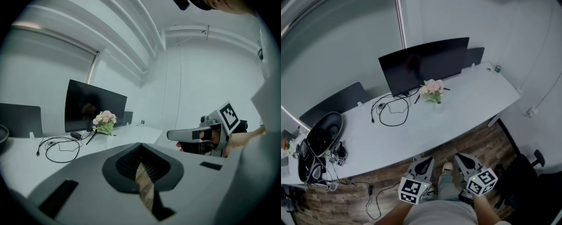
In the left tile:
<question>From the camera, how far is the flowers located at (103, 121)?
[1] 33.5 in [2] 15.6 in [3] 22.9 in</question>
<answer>2</answer>
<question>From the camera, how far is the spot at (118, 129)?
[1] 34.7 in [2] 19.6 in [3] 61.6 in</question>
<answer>1</answer>
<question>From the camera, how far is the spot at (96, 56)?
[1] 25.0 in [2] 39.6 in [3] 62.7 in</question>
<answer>1</answer>
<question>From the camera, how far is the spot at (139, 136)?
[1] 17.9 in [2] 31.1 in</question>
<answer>2</answer>
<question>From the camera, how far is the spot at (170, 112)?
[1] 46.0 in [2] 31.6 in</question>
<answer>1</answer>
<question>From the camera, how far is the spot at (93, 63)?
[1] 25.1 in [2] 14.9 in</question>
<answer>1</answer>
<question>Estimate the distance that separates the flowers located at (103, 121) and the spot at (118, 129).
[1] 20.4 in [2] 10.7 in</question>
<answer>1</answer>
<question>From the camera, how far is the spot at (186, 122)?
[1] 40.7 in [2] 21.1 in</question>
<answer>1</answer>
